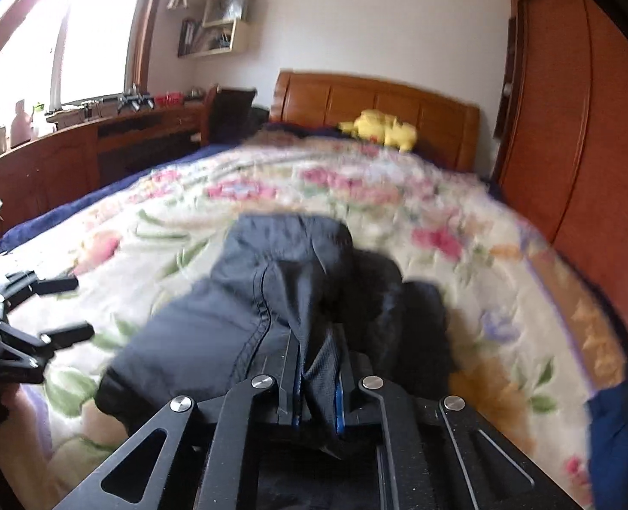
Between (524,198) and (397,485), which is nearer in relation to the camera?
(397,485)

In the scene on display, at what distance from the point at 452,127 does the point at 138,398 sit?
1.87 meters

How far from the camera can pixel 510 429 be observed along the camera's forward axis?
0.17 m

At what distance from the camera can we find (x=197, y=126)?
158.1 centimetres

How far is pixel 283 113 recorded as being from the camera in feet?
5.46

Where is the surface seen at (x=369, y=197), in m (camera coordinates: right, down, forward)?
(0.159, -0.164, 0.741)

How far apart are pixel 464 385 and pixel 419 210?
55.4 cm

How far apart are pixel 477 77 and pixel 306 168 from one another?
1.44 meters

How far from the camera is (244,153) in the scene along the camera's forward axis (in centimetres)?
109.7

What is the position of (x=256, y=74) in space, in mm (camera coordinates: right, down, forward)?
(-437, -1387, 1670)

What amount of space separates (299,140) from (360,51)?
2.774ft

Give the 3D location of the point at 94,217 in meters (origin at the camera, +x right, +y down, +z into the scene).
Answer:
(-0.527, -0.096, 0.475)

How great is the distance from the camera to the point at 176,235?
0.45 meters

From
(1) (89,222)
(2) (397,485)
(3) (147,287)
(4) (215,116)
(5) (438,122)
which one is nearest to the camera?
(2) (397,485)

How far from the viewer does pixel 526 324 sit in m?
0.31

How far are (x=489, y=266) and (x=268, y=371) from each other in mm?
525

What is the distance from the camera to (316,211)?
0.59m

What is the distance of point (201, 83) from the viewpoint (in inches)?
70.79

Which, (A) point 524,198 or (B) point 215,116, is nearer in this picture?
(A) point 524,198

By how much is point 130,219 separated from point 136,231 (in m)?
0.07

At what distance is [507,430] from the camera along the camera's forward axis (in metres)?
0.17

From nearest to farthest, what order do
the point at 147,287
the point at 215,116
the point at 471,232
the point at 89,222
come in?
the point at 147,287, the point at 89,222, the point at 471,232, the point at 215,116

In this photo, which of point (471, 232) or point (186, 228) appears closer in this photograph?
point (186, 228)
